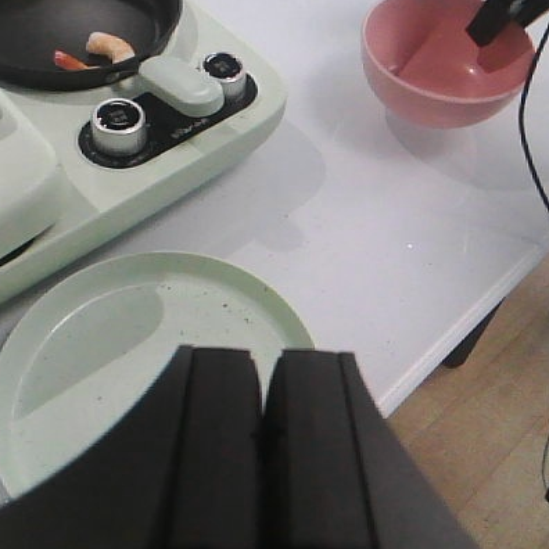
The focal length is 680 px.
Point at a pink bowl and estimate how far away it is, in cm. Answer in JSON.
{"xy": [427, 72], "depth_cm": 58.4}
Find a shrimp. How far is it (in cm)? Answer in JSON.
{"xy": [117, 49], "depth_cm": 48.2}
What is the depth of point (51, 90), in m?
0.452
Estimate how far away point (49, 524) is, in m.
0.068
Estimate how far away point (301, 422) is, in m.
0.093
